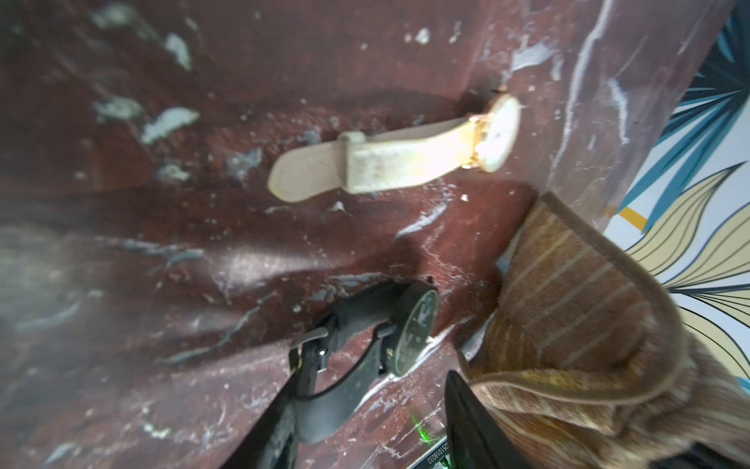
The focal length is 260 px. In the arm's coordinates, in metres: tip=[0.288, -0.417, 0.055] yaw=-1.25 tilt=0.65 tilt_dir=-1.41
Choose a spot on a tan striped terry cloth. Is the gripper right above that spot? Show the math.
Tan striped terry cloth: pixel (600, 386)
Where the gripper would land: (365, 369)
Gap right in the image ≈ 0.097 m
Gap up in the image ≈ -0.032 m
Image right, in the arm's axes = (cos(yaw), sin(yaw)) = (cos(-1.25), sin(-1.25)) = (0.315, -0.949)
Image up, in the arm's axes = (-sin(yaw), cos(yaw)) = (0.949, 0.315)
Move = gap right · image right + gap up · image up = 0.097 · (0.315, -0.949) + (-0.032) · (0.949, 0.315) = (0.000, -0.102) m
Goal = tip + move = (0.288, -0.417) + (0.000, -0.102) = (0.288, -0.519) m
Length of the move = √(0.000² + (-0.102)²) = 0.102 m
Lined up (within 0.02 m)? 0.102 ≥ 0.02, so no
